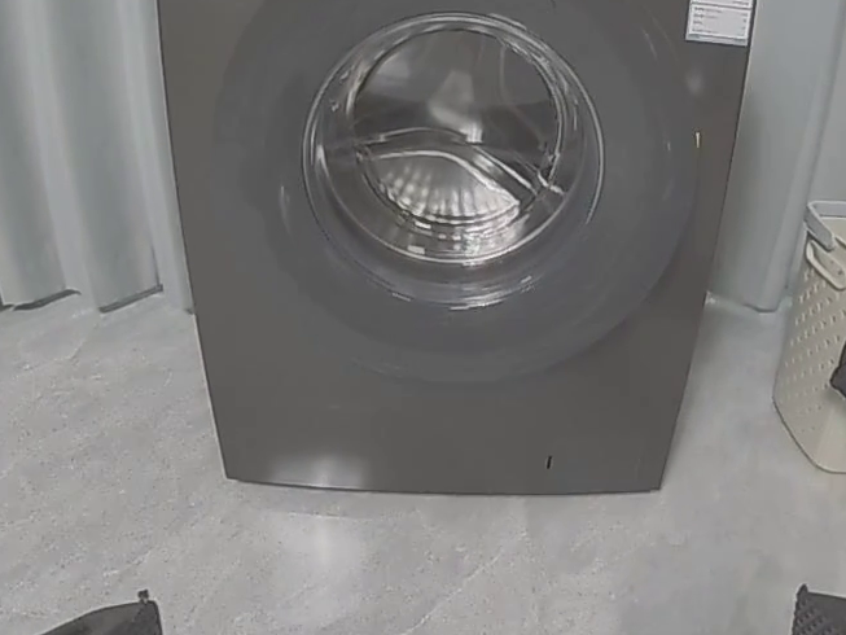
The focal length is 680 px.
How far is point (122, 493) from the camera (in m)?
0.86
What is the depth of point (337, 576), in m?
0.76
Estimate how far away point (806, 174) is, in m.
1.24
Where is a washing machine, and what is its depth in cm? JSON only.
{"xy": [459, 5], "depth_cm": 59.7}
